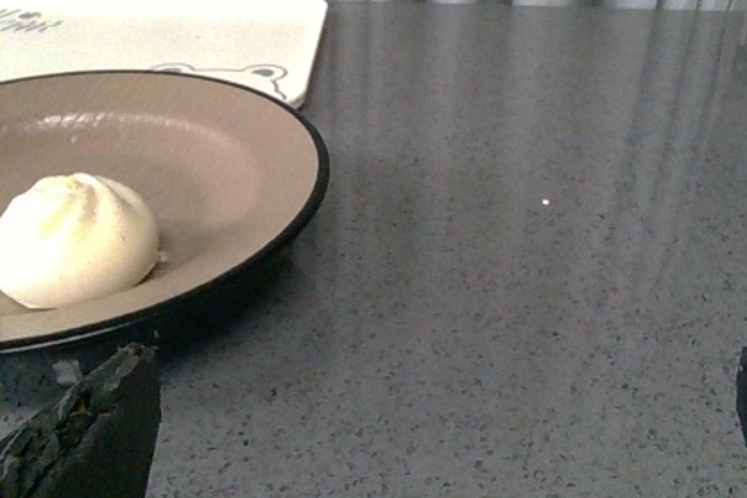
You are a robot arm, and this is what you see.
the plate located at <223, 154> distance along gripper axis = 22.6 cm
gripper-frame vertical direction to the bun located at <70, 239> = down
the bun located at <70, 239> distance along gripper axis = 12.1 cm
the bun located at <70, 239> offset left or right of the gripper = left: 10.8 cm
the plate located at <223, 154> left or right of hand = left
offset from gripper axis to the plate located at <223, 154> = left: 8.0 cm and down: 7.6 cm
